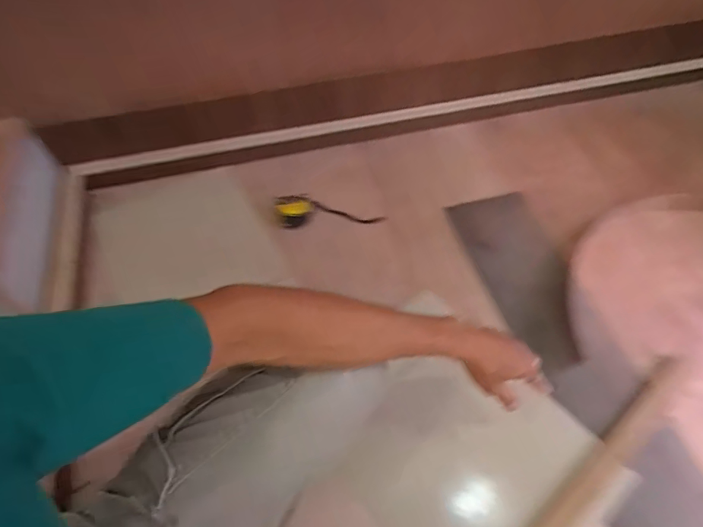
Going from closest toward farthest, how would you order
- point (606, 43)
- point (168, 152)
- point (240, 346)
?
point (240, 346)
point (168, 152)
point (606, 43)

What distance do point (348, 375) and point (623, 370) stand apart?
0.74 metres

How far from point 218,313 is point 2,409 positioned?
0.504ft

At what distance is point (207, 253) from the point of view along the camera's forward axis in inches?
45.79

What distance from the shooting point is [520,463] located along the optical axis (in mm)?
690

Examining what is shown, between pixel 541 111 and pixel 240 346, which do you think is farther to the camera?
pixel 541 111

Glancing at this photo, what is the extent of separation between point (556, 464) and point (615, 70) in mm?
1112

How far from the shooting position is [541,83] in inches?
49.34

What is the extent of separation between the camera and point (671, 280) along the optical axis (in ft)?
2.88

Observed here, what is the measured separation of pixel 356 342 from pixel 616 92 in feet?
4.10

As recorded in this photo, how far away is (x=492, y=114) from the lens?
1.22 m

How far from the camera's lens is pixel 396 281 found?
0.95 m

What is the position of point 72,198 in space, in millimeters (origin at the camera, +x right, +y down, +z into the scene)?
(-643, -150, 1033)

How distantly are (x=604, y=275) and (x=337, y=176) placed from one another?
668 millimetres

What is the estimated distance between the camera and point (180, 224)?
3.729 ft

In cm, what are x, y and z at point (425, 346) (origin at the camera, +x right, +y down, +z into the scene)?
(7.7, 8.6, 46.4)

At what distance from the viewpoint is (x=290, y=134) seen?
1.14 meters

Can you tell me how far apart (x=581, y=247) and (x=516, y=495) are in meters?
0.51

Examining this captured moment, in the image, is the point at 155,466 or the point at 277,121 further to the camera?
the point at 277,121

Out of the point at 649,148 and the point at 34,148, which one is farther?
the point at 649,148

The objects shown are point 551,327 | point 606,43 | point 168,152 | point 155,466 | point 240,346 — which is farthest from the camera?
point 606,43

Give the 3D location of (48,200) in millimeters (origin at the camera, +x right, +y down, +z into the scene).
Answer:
(-689, -144, 1022)

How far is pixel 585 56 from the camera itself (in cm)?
121.7
